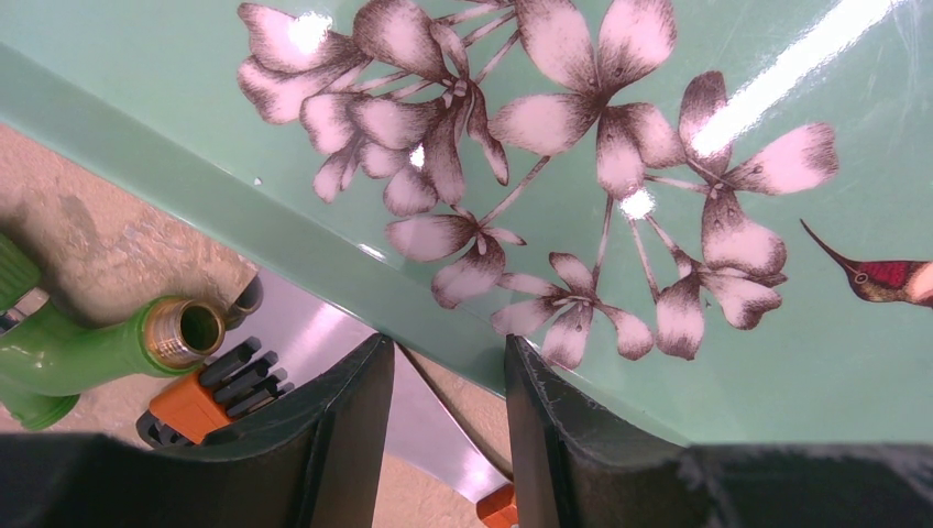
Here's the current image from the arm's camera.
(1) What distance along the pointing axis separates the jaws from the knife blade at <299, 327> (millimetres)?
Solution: 16
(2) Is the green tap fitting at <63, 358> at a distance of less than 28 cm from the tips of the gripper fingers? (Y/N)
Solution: Y.
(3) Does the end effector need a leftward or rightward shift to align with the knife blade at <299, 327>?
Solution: left
